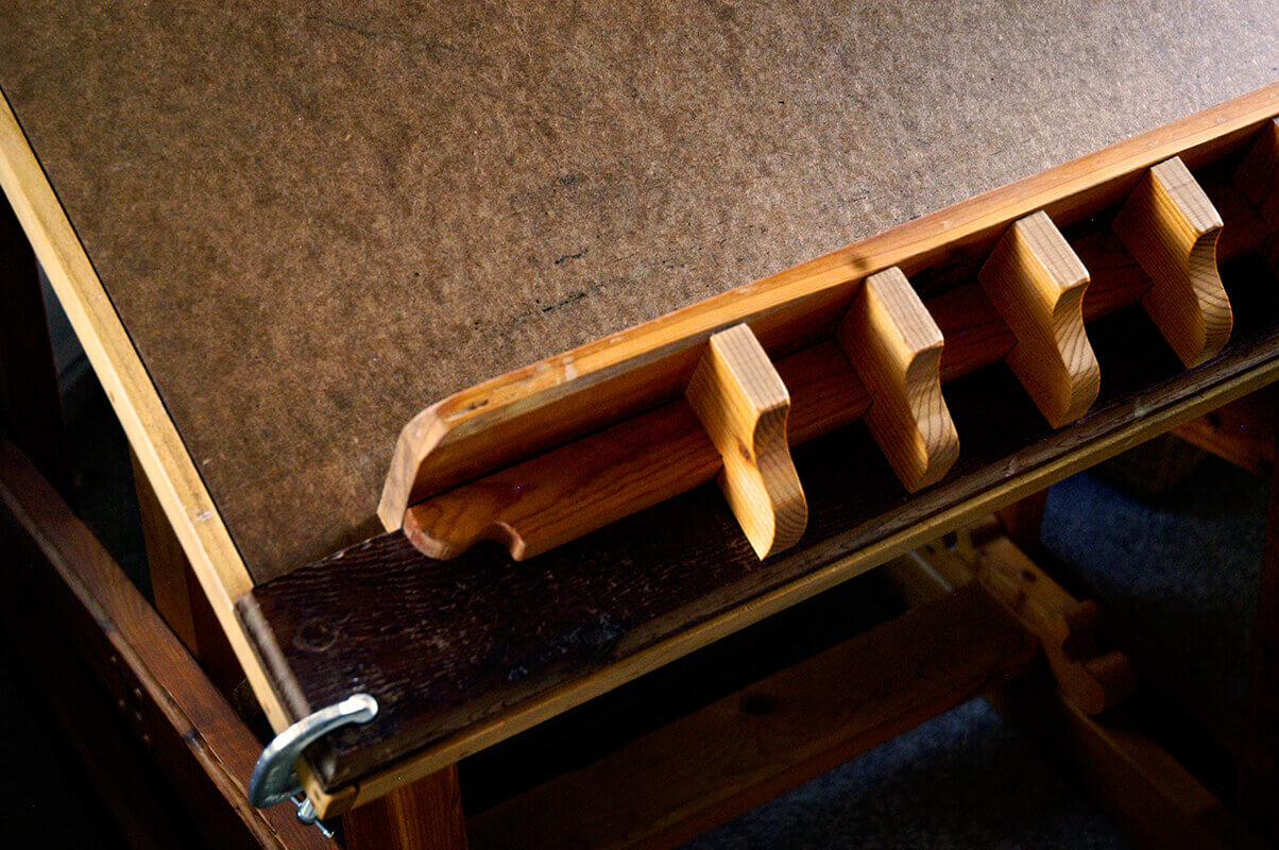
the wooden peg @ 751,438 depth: 68 centimetres.
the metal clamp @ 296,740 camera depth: 65 centimetres.
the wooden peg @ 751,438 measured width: 3 centimetres.
